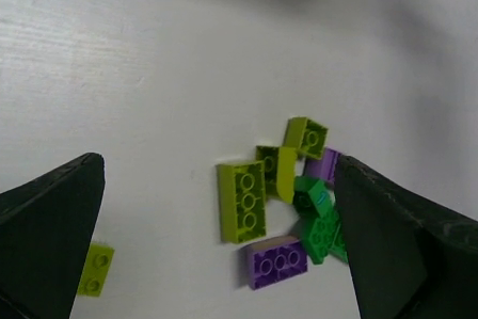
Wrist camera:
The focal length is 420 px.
Question: What's the minimum gripper opening that fits around the purple lego at (276, 259), in metres? Leave out the unit.
Answer: 0.038

Question: Longest side of the yellow-green lego at (241, 181) — how long, in metres? Leave out the unit.
Answer: 0.063

Question: The yellow-green lego at (241, 181) less wide than 0.049m?
Answer: Yes

Question: Roughly how far is the yellow-green lego at (241, 181) from the purple lego at (276, 259) in the actual scene, in metres? Leave out the unit.
Answer: 0.080

